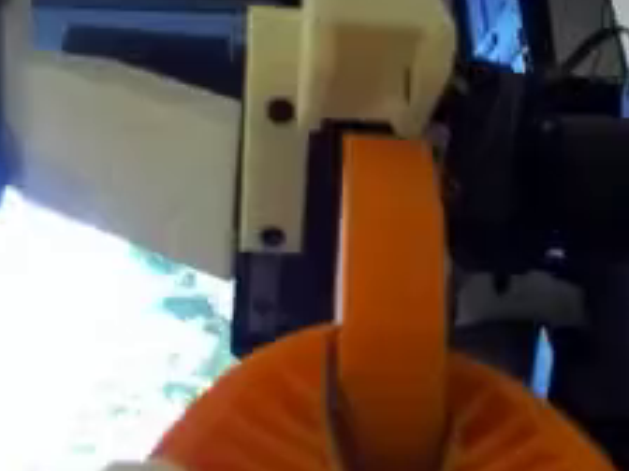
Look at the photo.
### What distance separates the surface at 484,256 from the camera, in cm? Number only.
44.1

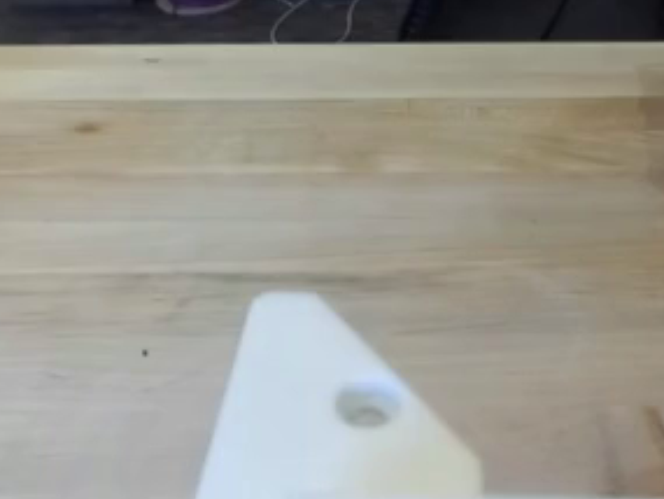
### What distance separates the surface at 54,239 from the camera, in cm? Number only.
49.9

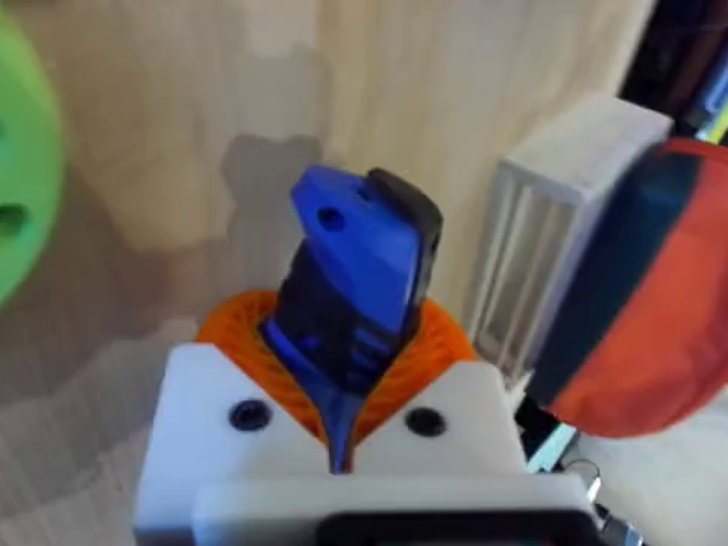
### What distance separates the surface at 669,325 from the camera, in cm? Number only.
34.8

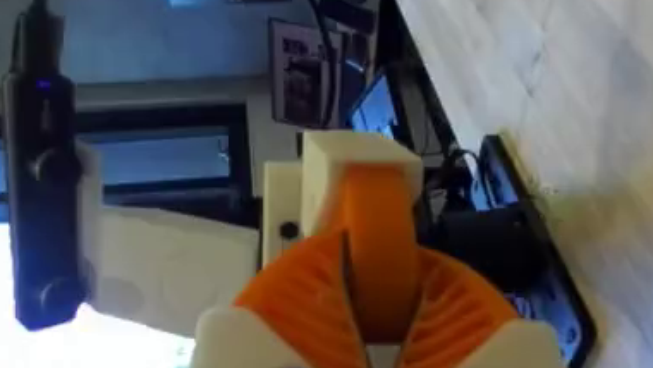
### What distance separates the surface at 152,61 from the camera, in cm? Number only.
261.9

